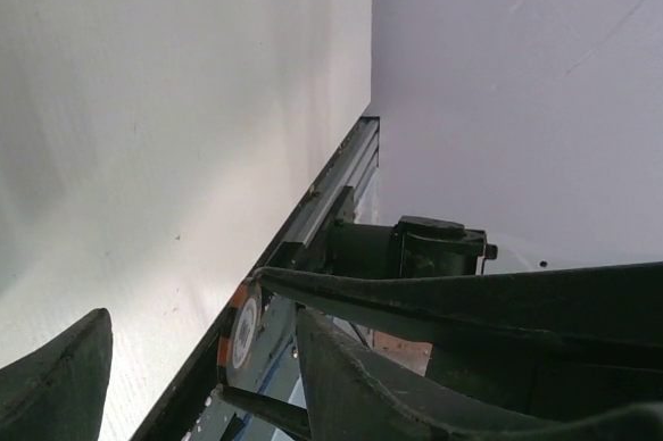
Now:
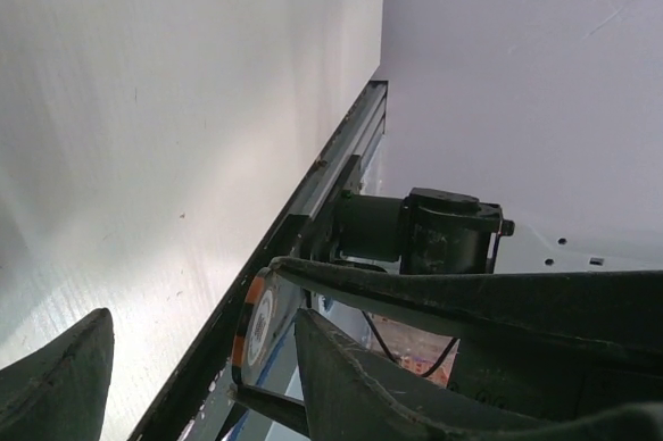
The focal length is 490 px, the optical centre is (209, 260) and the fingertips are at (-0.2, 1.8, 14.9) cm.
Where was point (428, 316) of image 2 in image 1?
[395, 317]
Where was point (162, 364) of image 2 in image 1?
[159, 375]
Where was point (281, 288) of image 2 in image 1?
[269, 302]
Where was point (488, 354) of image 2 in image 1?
[454, 357]
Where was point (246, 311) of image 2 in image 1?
[230, 314]
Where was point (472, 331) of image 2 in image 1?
[438, 332]
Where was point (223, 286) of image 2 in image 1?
[218, 306]
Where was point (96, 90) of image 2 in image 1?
[97, 123]
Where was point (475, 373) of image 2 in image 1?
[445, 376]
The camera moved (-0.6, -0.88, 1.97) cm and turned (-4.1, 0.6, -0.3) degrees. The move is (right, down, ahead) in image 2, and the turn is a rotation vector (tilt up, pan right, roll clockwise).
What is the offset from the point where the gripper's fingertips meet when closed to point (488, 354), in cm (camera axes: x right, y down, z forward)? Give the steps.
In image 1: (454, 357)
Lens distortion: small
With the camera's turn undone = (454, 357) rotated by (4.1, -0.6, 0.3) degrees = (444, 322)
Shift in x = 444 - 488 = -44 px
Pixels from centre = 444 - 209 = 235 px
Depth = (focal length * move right - pixels from centre * move ahead) / shift = (490 * (-0.6) - 235 * 1.97) / (-44) = (-294 - 462.95) / (-44) = -756.95 / (-44) = 17.2 cm
Right of the camera = (x - centre x) * depth / focal length = (488 - 209) * 17.2 / 490 = 9.8 cm
Down from the camera = (y - centre y) * depth / focal length = (354 - 260) * 17.2 / 490 = 3.3 cm
Offset = (right, down, depth) - fingertips = (9.8, 3.3, 17.2) - (-0.2, 1.8, 14.9) = (10.0, 1.5, 2.3) cm
Is that point where the fingertips would close? no
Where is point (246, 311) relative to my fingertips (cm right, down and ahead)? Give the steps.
In image 1: (230, 314)
Lens distortion: small
With the camera's turn undone = (230, 314) rotated by (4.1, -0.6, 0.3) degrees = (225, 279)
Shift in y = 279 - 311 = -32 px
Pixels from centre = 279 - 260 = 19 px
Depth = (focal length * move down - pixels from centre * move ahead) / shift = (490 * (-0.88) - 19 * 1.97) / (-32) = (-431.2 - 37.43) / (-32) = -468.63 / (-32) = 14.6 cm
Right of the camera = (x - centre x) * depth / focal length = (246 - 209) * 14.6 / 490 = 1.1 cm
Down from the camera = (y - centre y) * depth / focal length = (311 - 260) * 14.6 / 490 = 1.5 cm
Offset = (right, down, depth) - fingertips = (1.1, 1.5, 14.6) - (-0.2, 1.8, 14.9) = (1.3, -0.3, -0.3) cm
Is that point where the fingertips would close? yes
